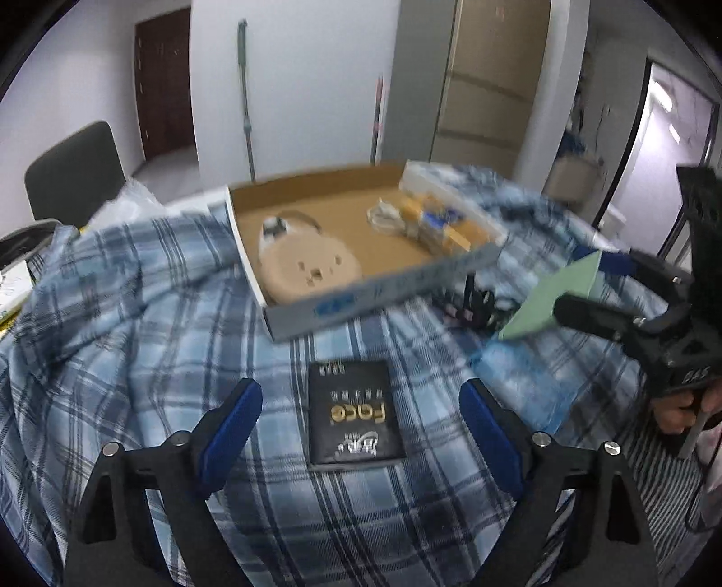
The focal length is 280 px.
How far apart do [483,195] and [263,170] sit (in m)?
1.16

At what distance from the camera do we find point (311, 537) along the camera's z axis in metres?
0.10

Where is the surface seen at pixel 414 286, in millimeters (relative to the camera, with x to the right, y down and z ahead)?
(42, -14, 214)

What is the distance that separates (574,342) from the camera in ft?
0.68

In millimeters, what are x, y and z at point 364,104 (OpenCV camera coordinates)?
(19, -987, 1102)

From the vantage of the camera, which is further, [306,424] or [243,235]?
[243,235]

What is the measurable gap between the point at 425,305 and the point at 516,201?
9.73 inches

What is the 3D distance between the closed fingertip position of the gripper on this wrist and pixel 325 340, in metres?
0.07

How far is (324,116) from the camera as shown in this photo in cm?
108.7

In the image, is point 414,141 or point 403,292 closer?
point 403,292

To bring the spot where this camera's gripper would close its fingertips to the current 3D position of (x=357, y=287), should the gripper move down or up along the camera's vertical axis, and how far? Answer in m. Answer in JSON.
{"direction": "up", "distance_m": 0.046}

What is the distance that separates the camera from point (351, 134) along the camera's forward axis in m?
1.21

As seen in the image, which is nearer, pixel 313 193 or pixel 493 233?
pixel 493 233

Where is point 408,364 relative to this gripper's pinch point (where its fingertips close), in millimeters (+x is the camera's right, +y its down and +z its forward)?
(32, 5, 50)

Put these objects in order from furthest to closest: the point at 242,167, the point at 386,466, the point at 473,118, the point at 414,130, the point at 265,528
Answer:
the point at 242,167 → the point at 414,130 → the point at 473,118 → the point at 386,466 → the point at 265,528

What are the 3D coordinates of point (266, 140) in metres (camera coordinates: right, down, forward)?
(-0.438, -0.765, 1.069)

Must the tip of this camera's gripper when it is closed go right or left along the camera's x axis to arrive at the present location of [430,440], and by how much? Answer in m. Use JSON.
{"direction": "right", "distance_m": 0.041}

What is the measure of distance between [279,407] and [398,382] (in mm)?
76

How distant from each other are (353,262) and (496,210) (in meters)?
0.25

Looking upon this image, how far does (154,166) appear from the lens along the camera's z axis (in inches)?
95.02

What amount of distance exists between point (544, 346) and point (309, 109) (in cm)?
132.0

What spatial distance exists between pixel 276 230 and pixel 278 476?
0.18 m

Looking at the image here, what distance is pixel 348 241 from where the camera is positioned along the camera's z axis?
10.42 inches

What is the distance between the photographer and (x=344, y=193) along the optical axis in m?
0.33

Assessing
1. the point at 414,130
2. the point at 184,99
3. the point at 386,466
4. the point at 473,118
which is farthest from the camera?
the point at 184,99

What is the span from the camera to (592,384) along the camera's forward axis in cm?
17.7

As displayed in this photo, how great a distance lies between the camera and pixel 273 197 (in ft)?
0.93
